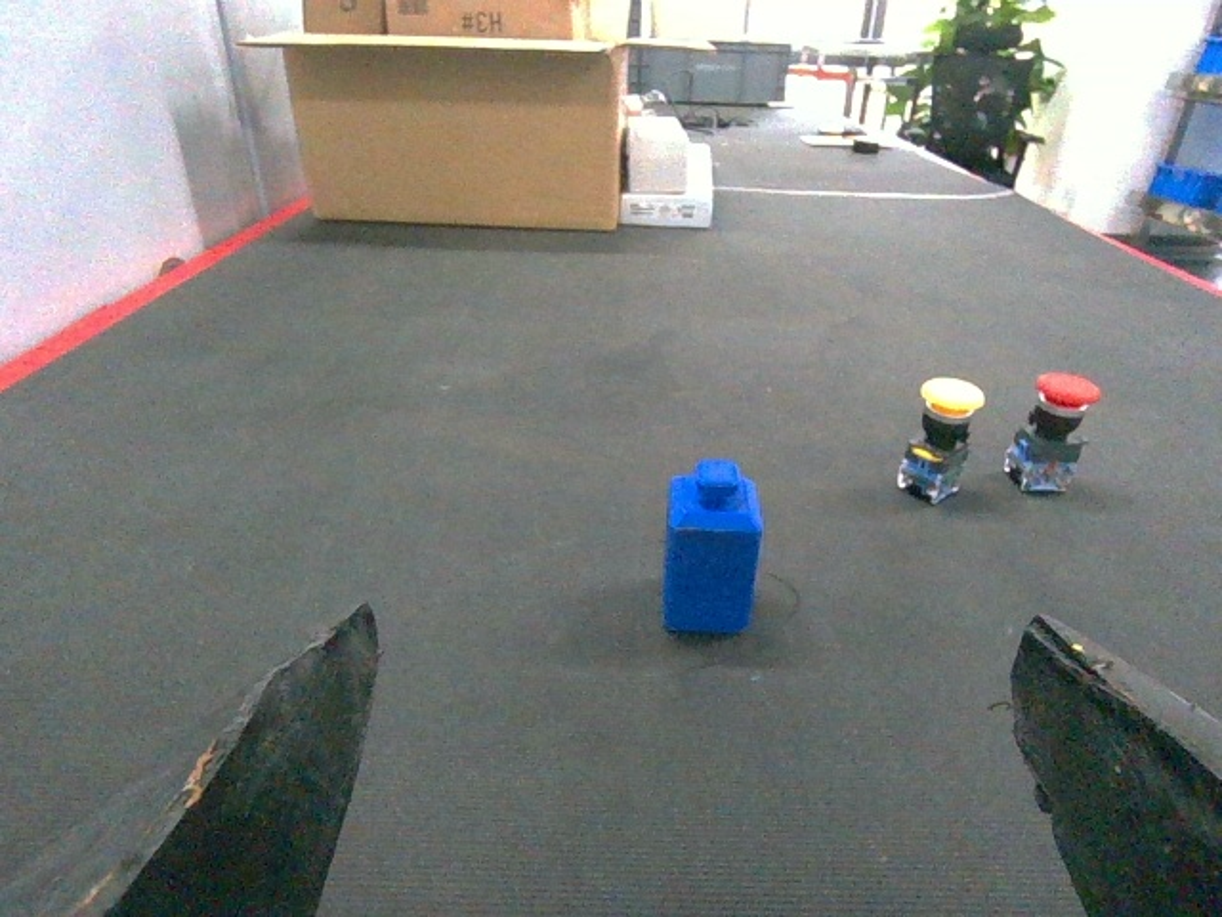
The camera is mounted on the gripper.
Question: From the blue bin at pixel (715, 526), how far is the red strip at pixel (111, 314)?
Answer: approx. 30.7 in

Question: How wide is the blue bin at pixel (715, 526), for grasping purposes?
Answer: approx. 1.8 in

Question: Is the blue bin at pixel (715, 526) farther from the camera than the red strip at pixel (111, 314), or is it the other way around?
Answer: the red strip

